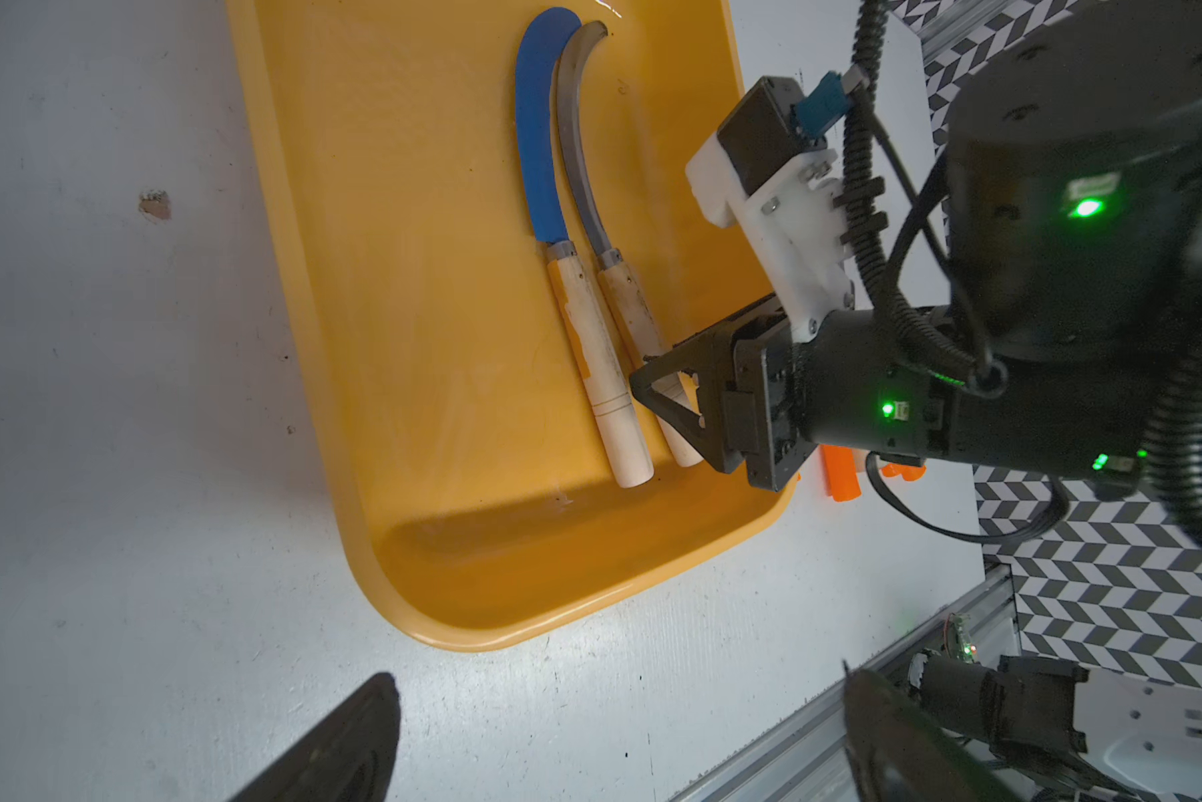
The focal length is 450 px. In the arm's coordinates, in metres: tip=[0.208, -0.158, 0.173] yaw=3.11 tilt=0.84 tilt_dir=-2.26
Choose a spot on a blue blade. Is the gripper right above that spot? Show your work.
Blue blade: at (545, 31)
Spot straight below the gripper: (413, 575)
Offset right in the image ≈ 0.053 m
Offset up in the image ≈ 0.291 m
Image right, in the arm's axes = (cos(yaw), sin(yaw)) = (cos(3.11), sin(3.11)) = (-1.000, 0.032)
Image up, in the arm's axes = (-sin(yaw), cos(yaw)) = (-0.032, -1.000)
Move = offset right × image right + offset up × image up = 0.053 × (-1.000, 0.032) + 0.291 × (-0.032, -1.000) = (-0.062, -0.289) m
New position = tip + move = (0.208, -0.158) + (-0.062, -0.289) = (0.146, -0.447) m
Distance to move = √((-0.062)² + (-0.289)²) = 0.296 m
Lined up (within 0.02 m)? 0.296 ≥ 0.02, so no
